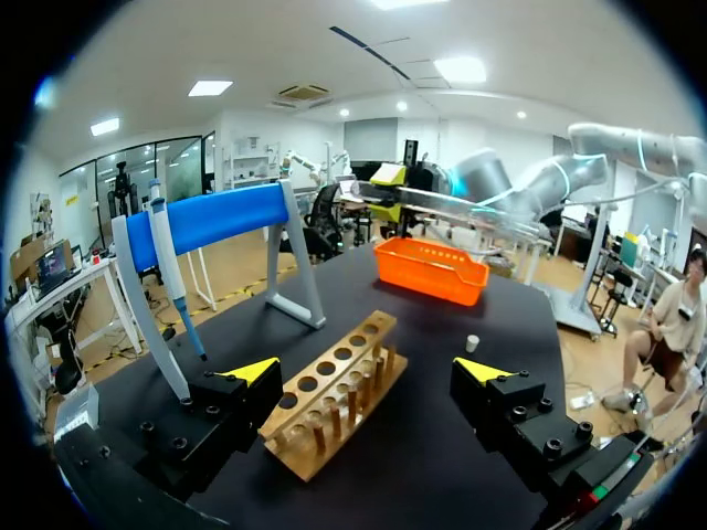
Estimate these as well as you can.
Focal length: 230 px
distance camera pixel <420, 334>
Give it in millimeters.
437
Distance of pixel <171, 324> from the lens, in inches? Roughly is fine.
58
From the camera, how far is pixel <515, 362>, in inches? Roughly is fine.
14
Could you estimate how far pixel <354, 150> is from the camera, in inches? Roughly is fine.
226
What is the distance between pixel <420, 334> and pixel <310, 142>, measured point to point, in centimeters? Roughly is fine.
587
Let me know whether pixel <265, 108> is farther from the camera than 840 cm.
No
